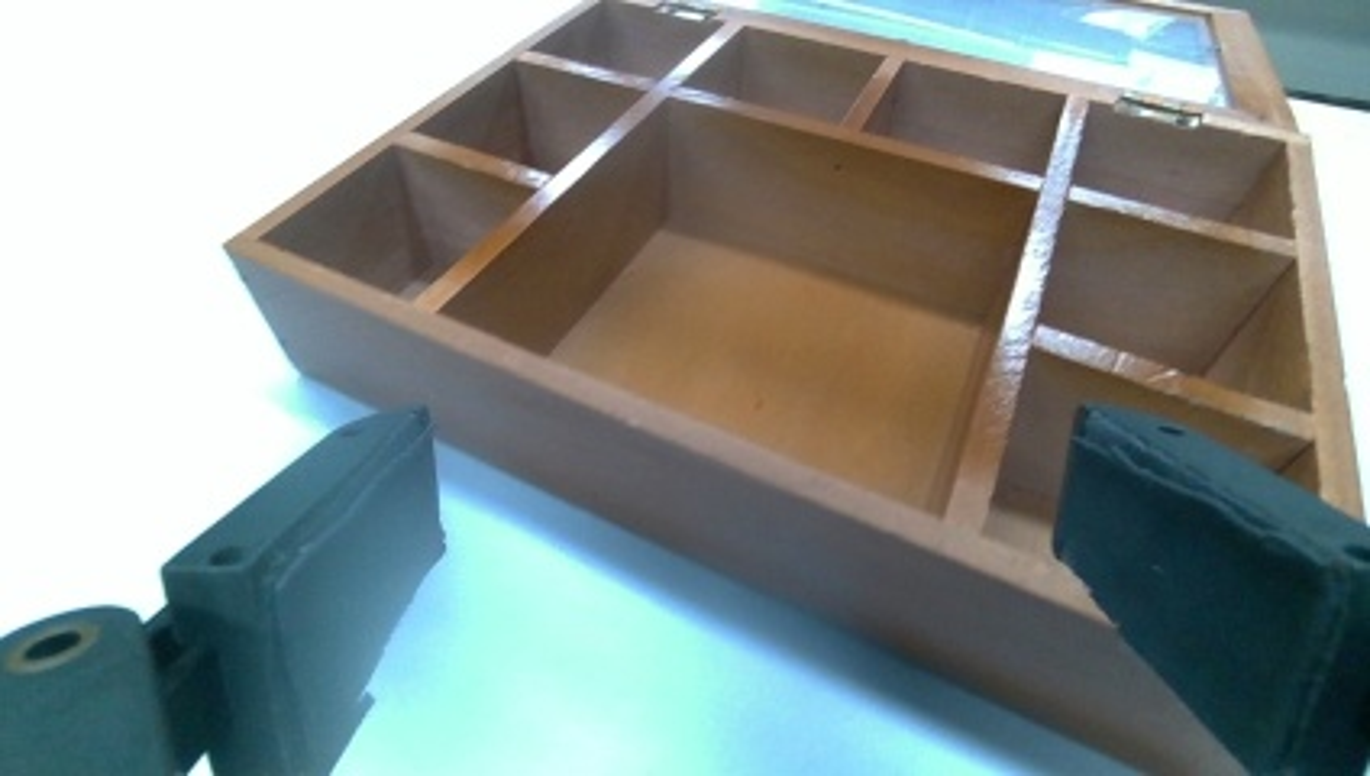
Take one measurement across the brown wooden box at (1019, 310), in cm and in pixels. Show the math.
Physical size ~ 26.1 cm
Endpoints: (491, 64), (1355, 467)
Size in the image = sqrt((1355 - 491)**2 + (467 - 64)**2) = 953 px
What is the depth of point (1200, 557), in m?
0.07
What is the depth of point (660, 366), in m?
0.22
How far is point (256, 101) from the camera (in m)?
0.33
